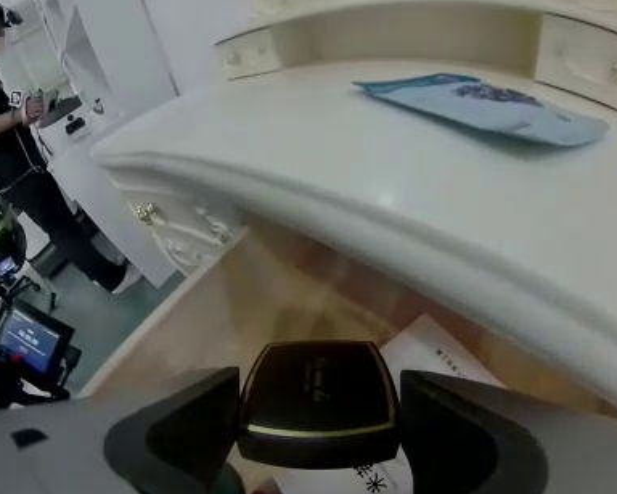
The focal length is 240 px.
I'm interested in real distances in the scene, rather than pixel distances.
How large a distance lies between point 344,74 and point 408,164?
0.232m

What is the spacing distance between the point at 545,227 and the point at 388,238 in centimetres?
5.0

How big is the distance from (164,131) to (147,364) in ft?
0.745

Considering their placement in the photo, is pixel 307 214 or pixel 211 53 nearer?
pixel 307 214

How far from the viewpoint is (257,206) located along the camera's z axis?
106 mm

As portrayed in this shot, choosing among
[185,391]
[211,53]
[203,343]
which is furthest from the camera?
[211,53]

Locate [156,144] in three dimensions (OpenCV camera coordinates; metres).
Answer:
(-0.140, -0.094, 0.196)

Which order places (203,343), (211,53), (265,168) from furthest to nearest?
(211,53)
(203,343)
(265,168)

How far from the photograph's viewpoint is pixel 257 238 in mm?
179

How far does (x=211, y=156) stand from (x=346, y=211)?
0.095 metres

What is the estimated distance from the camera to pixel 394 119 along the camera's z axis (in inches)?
4.73

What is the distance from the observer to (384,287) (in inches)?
7.99

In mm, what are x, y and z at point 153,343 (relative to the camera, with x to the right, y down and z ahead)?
(-95, 59, 130)

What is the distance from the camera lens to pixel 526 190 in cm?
6.6

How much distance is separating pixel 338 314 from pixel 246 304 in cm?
7.5

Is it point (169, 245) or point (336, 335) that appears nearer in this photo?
point (336, 335)

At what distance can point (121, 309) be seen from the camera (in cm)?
110.3

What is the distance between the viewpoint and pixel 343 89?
7.51 inches

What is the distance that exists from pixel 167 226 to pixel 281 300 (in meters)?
0.231

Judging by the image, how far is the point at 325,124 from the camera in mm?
132

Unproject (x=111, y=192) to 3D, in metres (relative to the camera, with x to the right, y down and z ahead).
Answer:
(-0.802, -0.222, 0.835)

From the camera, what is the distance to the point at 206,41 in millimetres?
598
